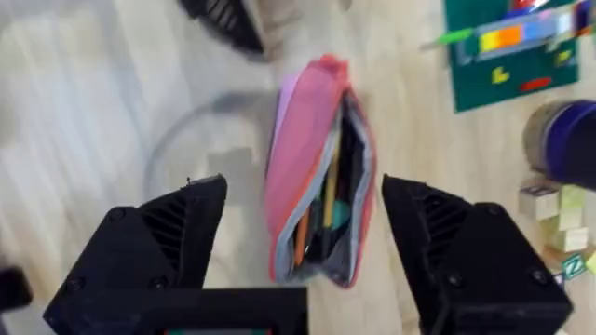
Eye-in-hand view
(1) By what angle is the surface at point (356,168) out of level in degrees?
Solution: 86°
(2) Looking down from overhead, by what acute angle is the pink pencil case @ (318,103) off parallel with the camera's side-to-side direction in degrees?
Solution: 88°
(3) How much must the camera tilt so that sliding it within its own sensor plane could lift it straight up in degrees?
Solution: 76°
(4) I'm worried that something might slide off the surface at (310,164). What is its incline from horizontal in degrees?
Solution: 59°
